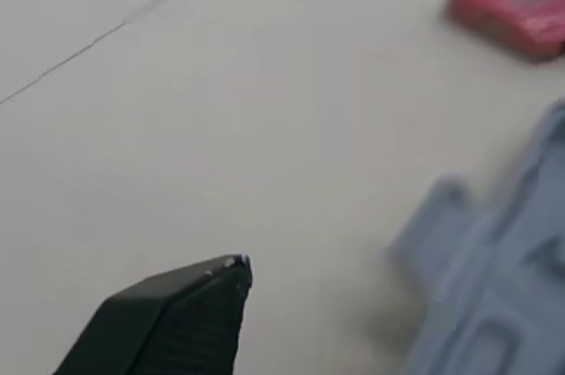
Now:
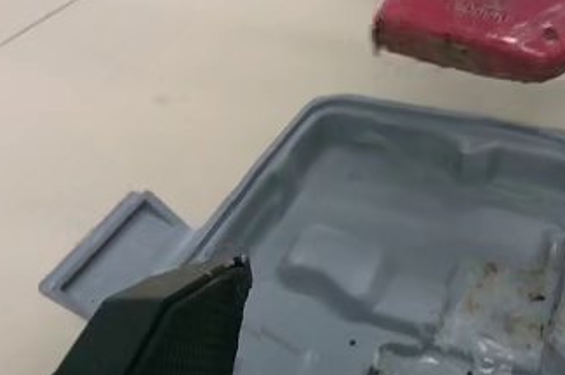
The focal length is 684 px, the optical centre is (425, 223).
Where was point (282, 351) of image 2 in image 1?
[556, 338]
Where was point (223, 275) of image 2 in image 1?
on the gripper
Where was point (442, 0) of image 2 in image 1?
moved
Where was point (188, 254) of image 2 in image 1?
[472, 238]
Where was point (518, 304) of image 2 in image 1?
out of view
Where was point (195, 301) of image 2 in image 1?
on the gripper
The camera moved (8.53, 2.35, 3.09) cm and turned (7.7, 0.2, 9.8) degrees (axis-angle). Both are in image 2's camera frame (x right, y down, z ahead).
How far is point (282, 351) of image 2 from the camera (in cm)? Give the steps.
Match in image 1: (556, 338)
Lens distortion: small
Without the rotation = (556, 338) rotated by (-7.7, -0.2, -9.8) degrees = (584, 410)
Disparity in x = 584 − 282 = 302 px
Pixels from centre = 584 − 425 = 159 px
Depth = (focal length × move right − pixels from centre × move ahead) ÷ disparity = (684 × 8.53 − 159 × 3.09) ÷ 302 = (5834.52 − 491.31) ÷ 302 = 5343.21 ÷ 302 = 17.7 cm
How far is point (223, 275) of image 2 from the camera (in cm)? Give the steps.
Match in image 1: it moves with the camera, so can't triangulate
Estimated depth ≈ 9.3 cm
